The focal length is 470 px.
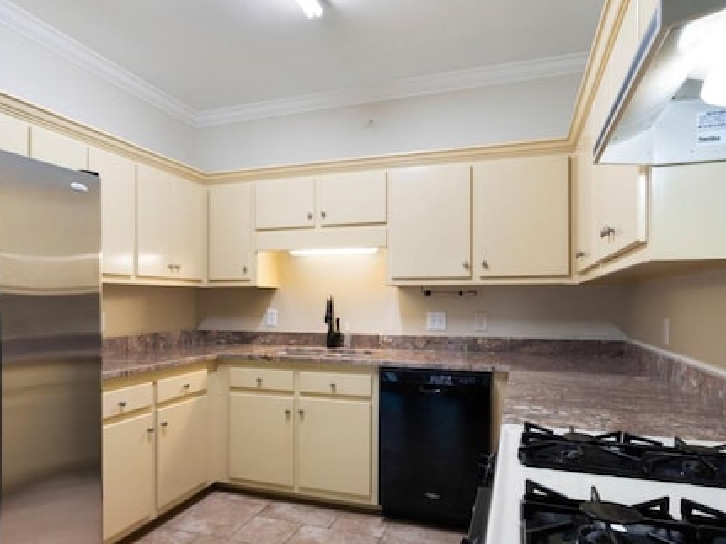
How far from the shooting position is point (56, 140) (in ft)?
7.07

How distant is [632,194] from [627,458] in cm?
75

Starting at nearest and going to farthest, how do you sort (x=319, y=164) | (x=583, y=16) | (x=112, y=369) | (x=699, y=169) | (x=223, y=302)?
(x=699, y=169) < (x=112, y=369) < (x=583, y=16) < (x=319, y=164) < (x=223, y=302)

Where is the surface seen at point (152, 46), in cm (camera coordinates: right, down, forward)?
(-121, -129, 272)

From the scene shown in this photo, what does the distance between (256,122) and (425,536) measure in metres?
2.98

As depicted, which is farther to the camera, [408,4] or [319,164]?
[319,164]

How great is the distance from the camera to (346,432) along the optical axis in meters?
2.66

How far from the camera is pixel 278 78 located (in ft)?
10.2

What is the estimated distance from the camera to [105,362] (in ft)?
7.85

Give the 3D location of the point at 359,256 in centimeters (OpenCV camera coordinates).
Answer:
(-3, -10, 328)

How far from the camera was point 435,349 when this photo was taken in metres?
3.07

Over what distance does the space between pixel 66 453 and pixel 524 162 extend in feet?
8.53

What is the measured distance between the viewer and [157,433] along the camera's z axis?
239 cm

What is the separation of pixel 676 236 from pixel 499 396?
55.9 inches

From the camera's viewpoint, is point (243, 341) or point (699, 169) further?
point (243, 341)

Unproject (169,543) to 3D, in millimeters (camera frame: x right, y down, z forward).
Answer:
(-983, 1373, 2261)

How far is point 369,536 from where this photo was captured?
2.38 meters

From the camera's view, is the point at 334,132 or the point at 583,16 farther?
the point at 334,132

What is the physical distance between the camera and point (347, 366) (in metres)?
2.68

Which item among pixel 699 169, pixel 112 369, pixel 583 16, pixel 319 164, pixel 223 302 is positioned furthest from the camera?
pixel 223 302

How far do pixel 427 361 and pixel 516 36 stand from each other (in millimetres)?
1862

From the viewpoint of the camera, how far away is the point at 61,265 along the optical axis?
1635 millimetres

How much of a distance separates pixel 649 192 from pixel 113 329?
2.81 m
